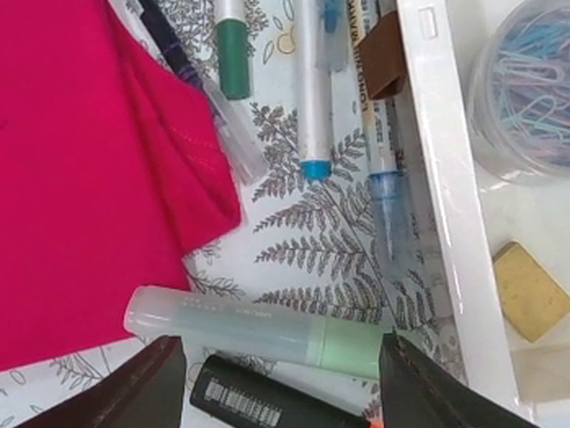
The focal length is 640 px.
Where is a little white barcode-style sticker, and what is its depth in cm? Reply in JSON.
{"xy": [240, 404], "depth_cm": 26.5}
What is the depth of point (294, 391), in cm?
26.7
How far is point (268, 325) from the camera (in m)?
0.252
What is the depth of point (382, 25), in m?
0.207
